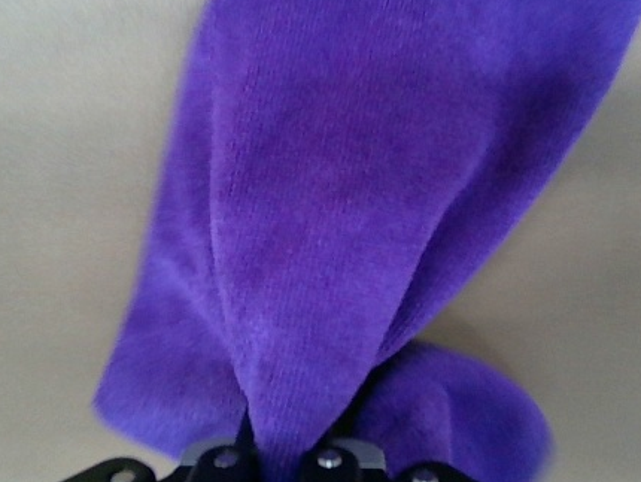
distance the point at (520, 176) and the cloth at (360, 145)
[cm] -> The segment joining the point at (520, 176) and the cloth at (360, 145) has a length of 5 cm.
What's the depth of the cloth at (360, 145) in this frame (cm)? -> The photo places the cloth at (360, 145) at a depth of 15 cm.
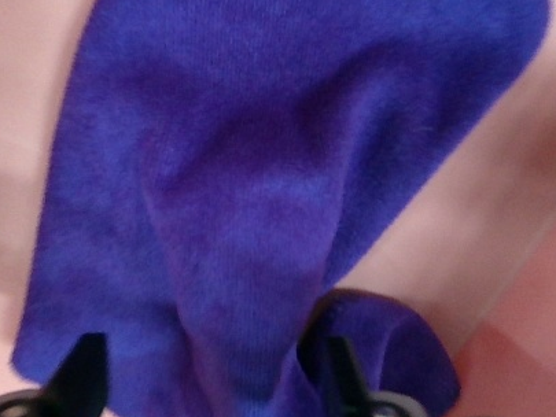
distance the point at (268, 207) and the cloth at (279, 110)
[cm] -> The segment joining the point at (268, 207) and the cloth at (279, 110) has a length of 3 cm.
What's the depth of the cloth at (279, 110) in this frame (cm)? -> The photo places the cloth at (279, 110) at a depth of 15 cm.
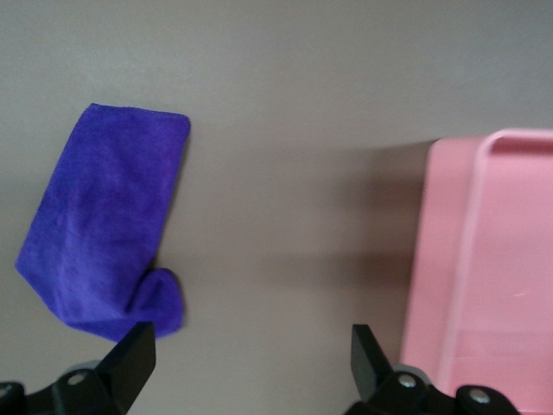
distance the cloth at (104, 225) and the point at (224, 384)
[cm] -> The segment joining the cloth at (104, 225) and the point at (224, 384) has a length of 22 cm.
What's the depth of the cloth at (104, 225) in this frame (cm)? -> The photo places the cloth at (104, 225) at a depth of 32 cm.
